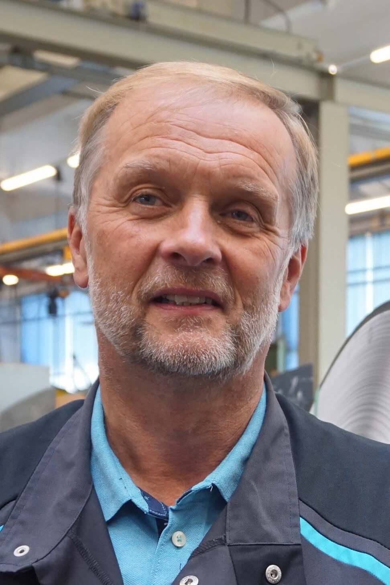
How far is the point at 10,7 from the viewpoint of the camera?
366 centimetres

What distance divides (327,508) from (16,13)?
319 centimetres

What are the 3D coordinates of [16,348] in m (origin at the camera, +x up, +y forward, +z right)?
(-0.59, 7.81, -1.88)

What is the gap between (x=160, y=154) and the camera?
1389 mm

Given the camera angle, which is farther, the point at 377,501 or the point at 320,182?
the point at 320,182

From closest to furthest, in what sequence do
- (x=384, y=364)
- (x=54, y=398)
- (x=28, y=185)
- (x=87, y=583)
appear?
(x=87, y=583)
(x=384, y=364)
(x=54, y=398)
(x=28, y=185)

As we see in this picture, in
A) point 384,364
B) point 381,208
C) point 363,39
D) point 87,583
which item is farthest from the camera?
point 381,208

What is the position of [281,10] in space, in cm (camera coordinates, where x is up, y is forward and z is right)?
(231, 605, 71)

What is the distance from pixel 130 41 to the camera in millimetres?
4023

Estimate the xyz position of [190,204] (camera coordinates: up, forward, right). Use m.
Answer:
(0.16, 1.35, -0.01)

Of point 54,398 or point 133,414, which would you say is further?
point 54,398

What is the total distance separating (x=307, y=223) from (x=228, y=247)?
0.38 metres

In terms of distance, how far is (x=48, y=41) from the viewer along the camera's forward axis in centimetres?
381

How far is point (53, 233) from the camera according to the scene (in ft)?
32.3

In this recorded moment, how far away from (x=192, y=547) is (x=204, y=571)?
8cm

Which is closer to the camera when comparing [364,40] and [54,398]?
[54,398]

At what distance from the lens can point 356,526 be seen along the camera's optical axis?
4.16 feet

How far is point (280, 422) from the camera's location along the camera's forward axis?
4.58 feet

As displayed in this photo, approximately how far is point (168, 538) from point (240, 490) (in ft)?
0.48

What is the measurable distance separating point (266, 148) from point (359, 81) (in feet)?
12.6

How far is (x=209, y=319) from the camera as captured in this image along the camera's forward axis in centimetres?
132

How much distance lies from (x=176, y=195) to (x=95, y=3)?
291 cm

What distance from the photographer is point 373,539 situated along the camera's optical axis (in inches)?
49.3
